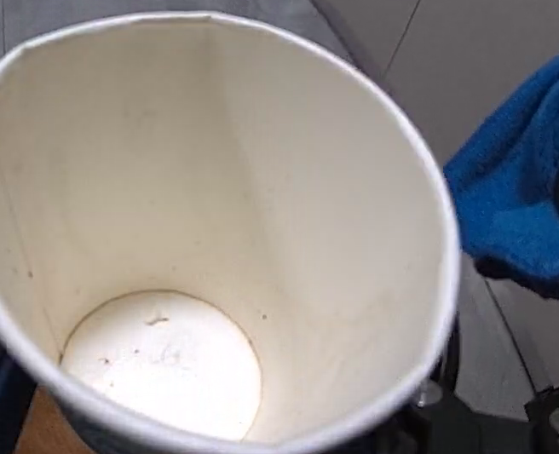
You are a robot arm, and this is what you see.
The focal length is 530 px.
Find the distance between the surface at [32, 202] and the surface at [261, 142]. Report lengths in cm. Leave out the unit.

4.4

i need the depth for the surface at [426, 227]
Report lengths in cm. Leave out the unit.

8.5

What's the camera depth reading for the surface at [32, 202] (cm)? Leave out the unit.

8.9

